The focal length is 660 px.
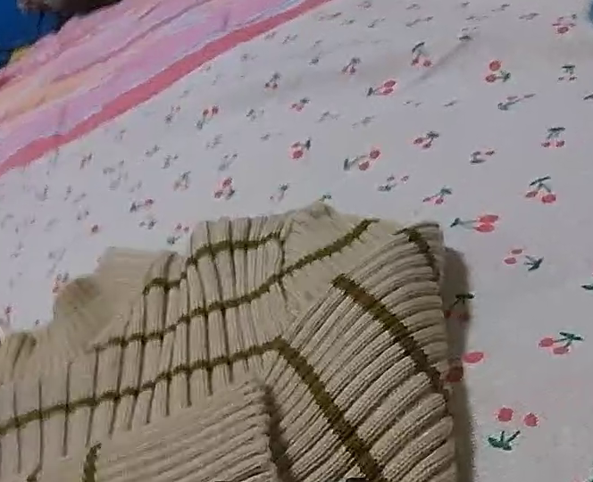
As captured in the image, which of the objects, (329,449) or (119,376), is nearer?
(329,449)

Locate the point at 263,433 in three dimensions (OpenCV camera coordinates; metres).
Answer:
(-0.009, 0.050, 0.170)

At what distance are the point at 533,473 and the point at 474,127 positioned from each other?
18.2 centimetres

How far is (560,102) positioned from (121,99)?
0.403 meters

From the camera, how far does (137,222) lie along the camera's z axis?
372mm

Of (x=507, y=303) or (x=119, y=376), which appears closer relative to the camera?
(x=507, y=303)

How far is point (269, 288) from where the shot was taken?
0.798 ft

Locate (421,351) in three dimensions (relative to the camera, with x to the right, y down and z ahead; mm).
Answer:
(34, 29, 177)

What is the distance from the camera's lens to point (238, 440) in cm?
17.2

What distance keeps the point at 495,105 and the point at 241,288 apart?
150 mm

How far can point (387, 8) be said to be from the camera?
0.454m

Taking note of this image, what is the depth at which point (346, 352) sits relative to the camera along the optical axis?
178 millimetres

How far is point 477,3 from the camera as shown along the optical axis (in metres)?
0.402

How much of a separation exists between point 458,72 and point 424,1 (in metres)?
0.124

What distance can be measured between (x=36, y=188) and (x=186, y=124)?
14.5 centimetres

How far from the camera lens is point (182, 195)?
37.0cm

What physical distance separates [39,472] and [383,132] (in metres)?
0.221

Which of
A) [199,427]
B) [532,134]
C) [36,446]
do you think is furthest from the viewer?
[532,134]

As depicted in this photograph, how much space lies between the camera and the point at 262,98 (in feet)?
1.378

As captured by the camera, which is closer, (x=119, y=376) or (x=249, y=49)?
(x=119, y=376)

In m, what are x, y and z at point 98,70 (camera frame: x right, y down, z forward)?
(-0.214, -0.191, 0.696)

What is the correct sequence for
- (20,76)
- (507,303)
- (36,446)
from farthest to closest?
(20,76)
(36,446)
(507,303)

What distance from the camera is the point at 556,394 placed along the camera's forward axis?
17.0cm
